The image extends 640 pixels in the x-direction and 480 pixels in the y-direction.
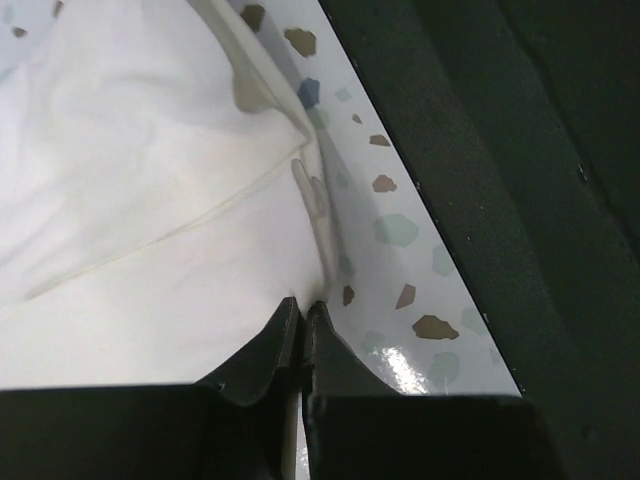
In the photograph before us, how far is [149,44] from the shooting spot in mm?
188

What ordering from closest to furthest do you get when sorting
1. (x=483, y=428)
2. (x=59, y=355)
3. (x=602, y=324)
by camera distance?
(x=483, y=428) → (x=602, y=324) → (x=59, y=355)

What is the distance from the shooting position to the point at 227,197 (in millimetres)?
196

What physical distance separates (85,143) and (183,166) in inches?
2.51

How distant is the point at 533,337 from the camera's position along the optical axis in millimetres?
169

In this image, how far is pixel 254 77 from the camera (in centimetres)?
18.4

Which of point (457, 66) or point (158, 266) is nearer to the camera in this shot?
point (457, 66)

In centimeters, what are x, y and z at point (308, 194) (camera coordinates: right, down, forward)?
(-0.8, -2.3, 18.5)

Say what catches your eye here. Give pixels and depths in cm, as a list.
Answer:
- cream t-shirt (150, 200): 20.6 cm

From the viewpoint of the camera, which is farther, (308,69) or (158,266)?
(158,266)

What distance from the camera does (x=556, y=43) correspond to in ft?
0.511

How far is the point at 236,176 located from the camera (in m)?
0.192

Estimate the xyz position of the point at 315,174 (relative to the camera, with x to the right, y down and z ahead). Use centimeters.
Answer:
(-0.5, -3.2, 18.5)

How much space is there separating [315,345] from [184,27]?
166mm

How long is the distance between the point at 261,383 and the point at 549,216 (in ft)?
0.470

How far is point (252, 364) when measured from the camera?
85 millimetres

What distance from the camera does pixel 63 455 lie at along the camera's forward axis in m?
0.030

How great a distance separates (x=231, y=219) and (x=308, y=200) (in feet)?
0.138
